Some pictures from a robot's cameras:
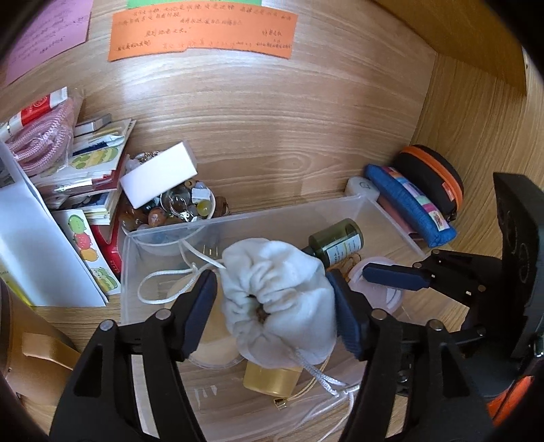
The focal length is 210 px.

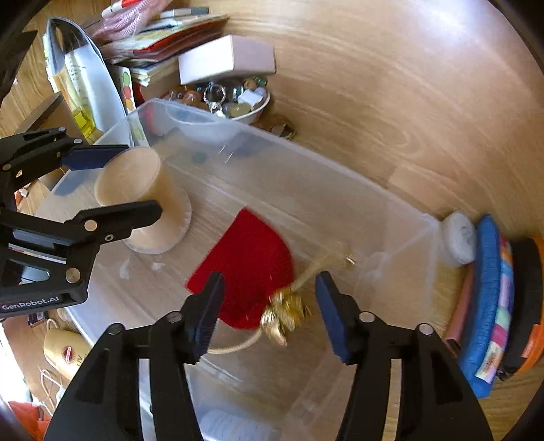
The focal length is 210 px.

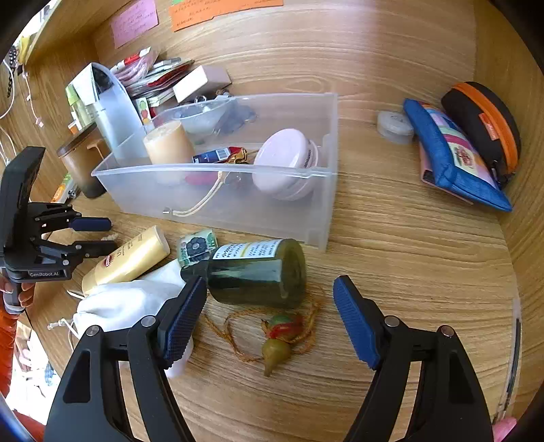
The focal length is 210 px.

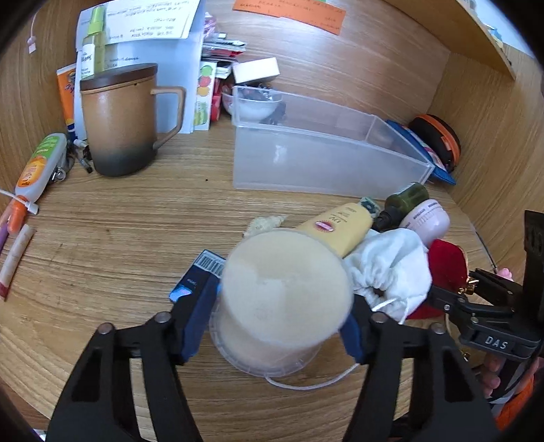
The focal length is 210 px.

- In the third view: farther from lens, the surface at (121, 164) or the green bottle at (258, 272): the surface at (121, 164)
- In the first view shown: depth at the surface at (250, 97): 0.22 metres
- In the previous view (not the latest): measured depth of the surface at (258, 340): 0.13 metres
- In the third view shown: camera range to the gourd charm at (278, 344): 0.11 metres
